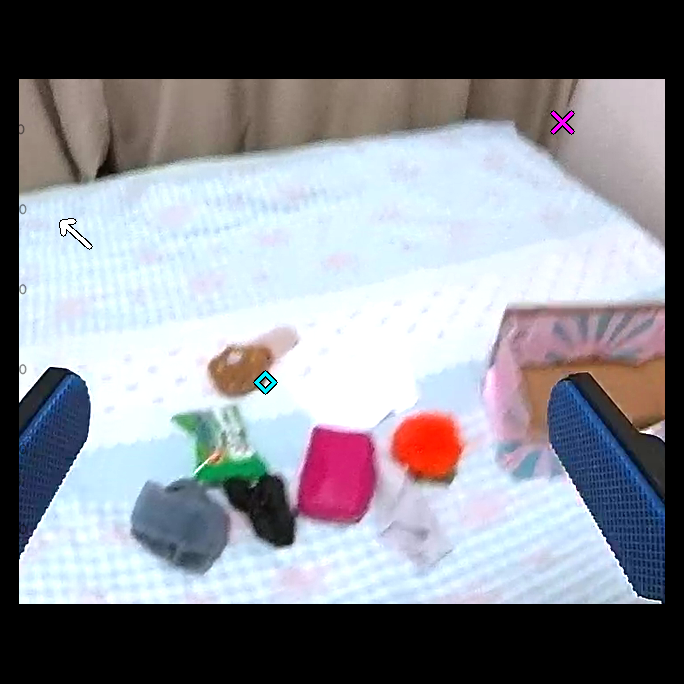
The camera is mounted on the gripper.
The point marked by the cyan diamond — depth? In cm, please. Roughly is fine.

Around 67 cm.

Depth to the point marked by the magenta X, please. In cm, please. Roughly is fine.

Around 113 cm.

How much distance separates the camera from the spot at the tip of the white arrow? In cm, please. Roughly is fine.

Around 83 cm.

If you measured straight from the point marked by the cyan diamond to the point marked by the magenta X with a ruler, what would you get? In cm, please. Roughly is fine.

Around 94 cm.

